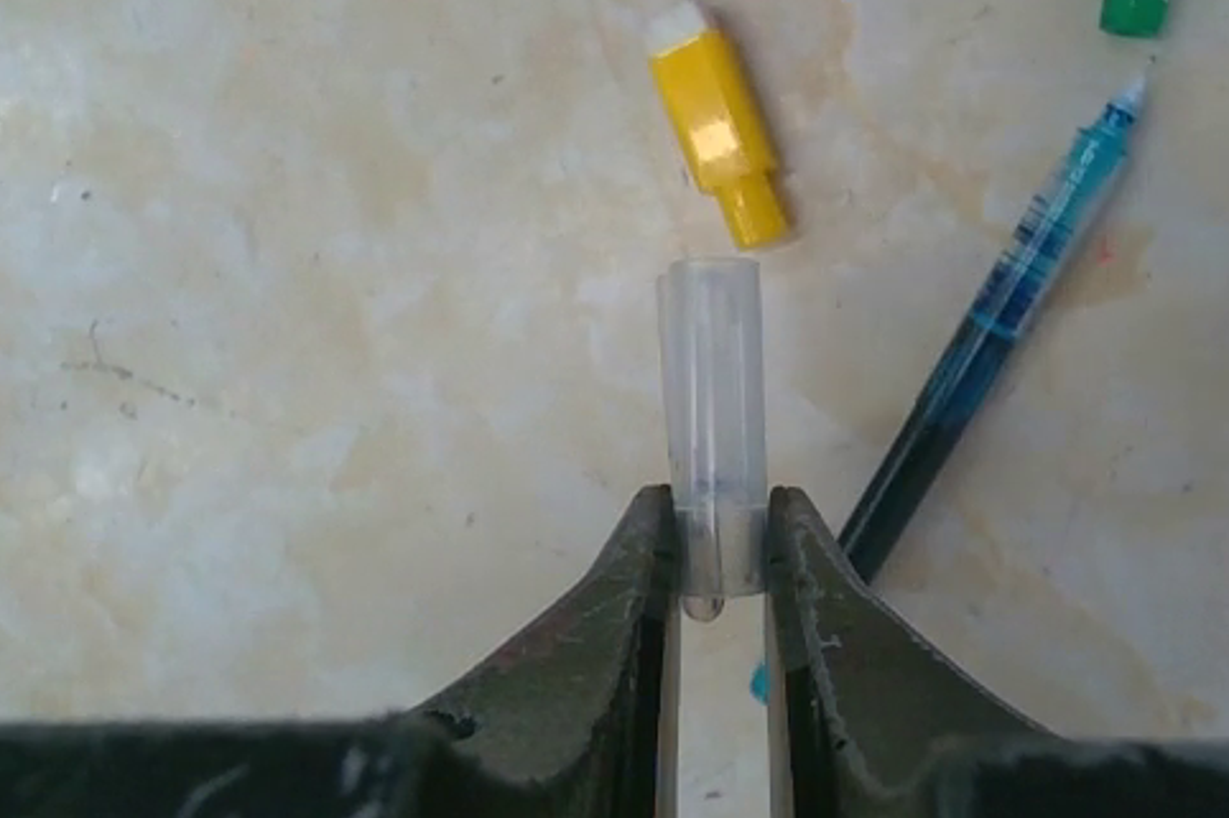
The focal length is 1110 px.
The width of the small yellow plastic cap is 1.4 centimetres.
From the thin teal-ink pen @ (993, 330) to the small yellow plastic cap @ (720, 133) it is 5.4 centimetres.
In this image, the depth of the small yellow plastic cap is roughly 17.8 centimetres.
